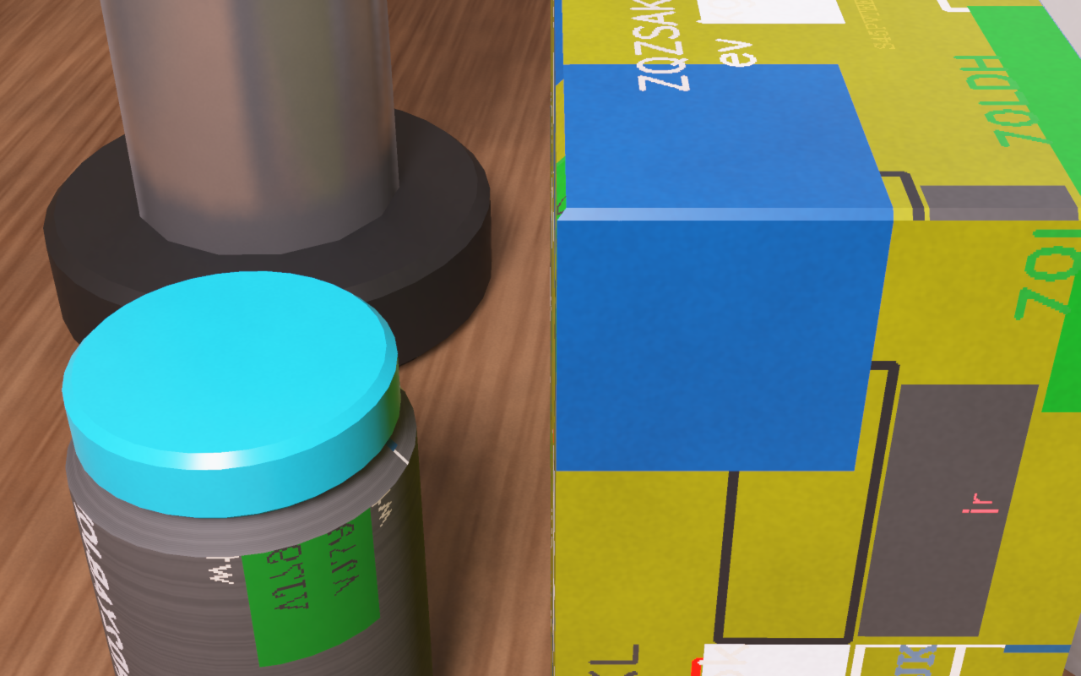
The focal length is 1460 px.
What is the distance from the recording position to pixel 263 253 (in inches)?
17.46

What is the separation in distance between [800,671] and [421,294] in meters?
0.296

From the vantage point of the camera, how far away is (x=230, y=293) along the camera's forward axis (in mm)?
293

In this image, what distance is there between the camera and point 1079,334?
0.435 ft

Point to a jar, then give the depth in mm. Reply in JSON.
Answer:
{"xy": [249, 482], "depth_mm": 255}

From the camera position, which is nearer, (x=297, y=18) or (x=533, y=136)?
(x=297, y=18)

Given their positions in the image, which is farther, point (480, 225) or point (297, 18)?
point (480, 225)

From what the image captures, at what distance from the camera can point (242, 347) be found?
27.8 cm

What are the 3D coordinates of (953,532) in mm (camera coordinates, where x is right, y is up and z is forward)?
(41, -19, 146)

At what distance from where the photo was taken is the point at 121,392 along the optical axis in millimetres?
266

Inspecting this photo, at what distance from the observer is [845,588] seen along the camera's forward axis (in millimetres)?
151

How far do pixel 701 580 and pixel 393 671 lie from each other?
0.529 feet

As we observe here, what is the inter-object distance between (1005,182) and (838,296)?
1.8 centimetres

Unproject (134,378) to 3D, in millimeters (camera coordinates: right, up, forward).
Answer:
(-75, -7, 270)

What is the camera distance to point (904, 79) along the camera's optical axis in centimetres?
14.7

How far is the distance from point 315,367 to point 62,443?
18.3 centimetres

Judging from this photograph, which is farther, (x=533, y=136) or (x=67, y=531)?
(x=533, y=136)

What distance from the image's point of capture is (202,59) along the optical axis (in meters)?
0.407
